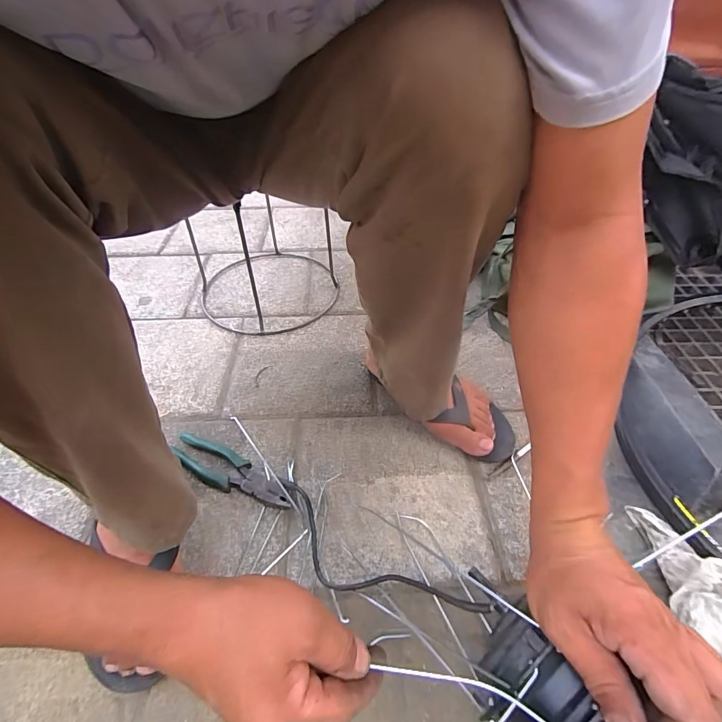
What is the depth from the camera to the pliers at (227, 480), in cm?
54.5
